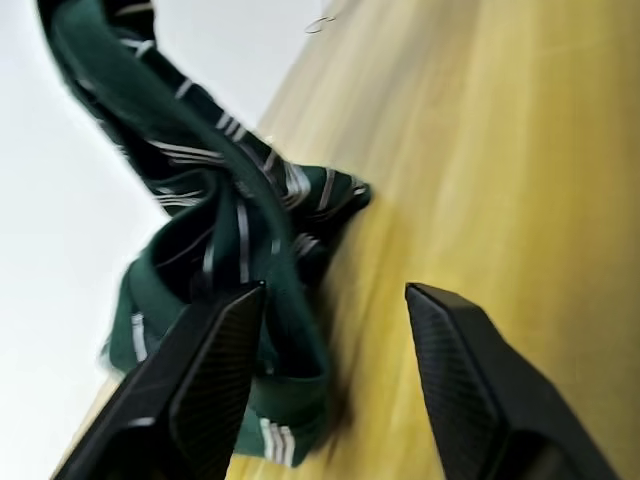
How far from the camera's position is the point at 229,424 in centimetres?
7.1

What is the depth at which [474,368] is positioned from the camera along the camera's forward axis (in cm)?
5.8

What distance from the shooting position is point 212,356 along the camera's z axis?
0.06 m

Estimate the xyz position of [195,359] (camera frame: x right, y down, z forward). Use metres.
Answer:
(-0.025, 0.019, 0.058)

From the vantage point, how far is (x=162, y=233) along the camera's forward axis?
0.14 m

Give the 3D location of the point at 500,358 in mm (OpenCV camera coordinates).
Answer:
(34, 19, 59)

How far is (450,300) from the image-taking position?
0.08 m

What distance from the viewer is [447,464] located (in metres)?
0.07

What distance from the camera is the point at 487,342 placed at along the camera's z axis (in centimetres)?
6.2

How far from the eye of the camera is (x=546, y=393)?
0.05 meters

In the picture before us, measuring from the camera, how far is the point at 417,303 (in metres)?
0.10
